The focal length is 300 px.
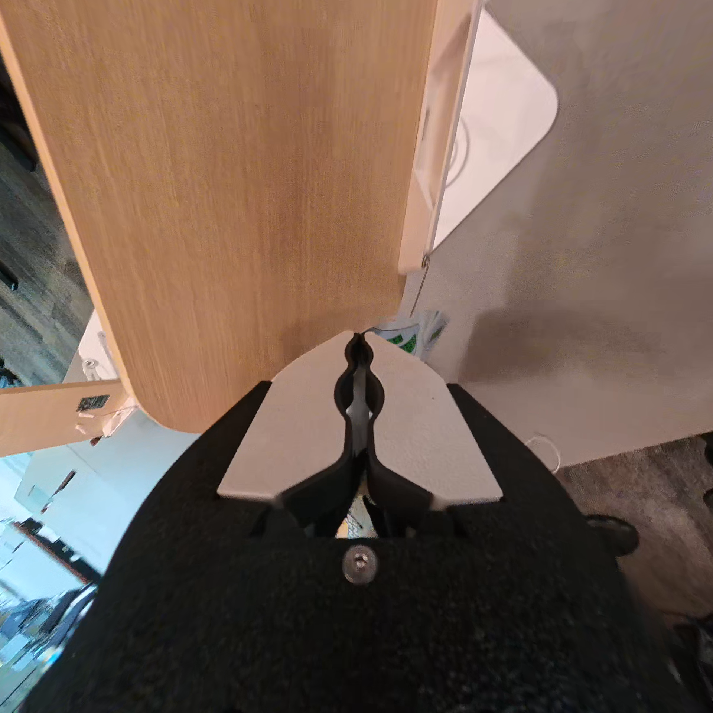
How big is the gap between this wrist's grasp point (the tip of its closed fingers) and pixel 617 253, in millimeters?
376

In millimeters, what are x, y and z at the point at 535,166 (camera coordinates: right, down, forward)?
(200, -212, 335)

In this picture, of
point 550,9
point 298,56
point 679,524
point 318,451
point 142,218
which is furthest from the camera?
point 679,524

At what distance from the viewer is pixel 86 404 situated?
0.561 m

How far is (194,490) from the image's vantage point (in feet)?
0.211

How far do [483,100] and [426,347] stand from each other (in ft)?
0.989

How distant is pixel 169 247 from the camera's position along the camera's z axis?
11.4cm

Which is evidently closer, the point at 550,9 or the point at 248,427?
the point at 248,427

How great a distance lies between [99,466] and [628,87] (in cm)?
152.1

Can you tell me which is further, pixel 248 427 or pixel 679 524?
pixel 679 524

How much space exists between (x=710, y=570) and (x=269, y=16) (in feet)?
7.244

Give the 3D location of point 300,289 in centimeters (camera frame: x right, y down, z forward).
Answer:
(-3.3, -4.0, 17.9)

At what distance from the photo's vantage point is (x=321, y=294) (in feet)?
0.640

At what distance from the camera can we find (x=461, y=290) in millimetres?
420

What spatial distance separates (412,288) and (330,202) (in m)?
0.287

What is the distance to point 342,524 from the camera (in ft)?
0.397

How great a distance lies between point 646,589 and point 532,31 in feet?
7.206

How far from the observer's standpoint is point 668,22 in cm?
26.2

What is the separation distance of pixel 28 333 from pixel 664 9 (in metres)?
3.421

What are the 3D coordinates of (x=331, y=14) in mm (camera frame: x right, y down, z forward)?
(-11, -151, 132)

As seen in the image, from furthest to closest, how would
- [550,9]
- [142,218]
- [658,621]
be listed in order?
1. [658,621]
2. [550,9]
3. [142,218]

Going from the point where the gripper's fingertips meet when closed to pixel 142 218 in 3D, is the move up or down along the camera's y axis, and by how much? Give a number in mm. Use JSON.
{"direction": "up", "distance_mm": 39}

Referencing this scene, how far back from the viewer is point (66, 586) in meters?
2.516

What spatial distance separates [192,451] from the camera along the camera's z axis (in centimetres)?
7.3

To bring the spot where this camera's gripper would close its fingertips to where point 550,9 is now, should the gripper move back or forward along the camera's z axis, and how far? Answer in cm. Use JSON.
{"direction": "forward", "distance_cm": 13.8}

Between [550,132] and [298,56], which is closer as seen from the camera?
[298,56]

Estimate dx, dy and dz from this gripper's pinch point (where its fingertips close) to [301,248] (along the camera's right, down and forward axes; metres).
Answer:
(-0.031, -0.051, 0.023)
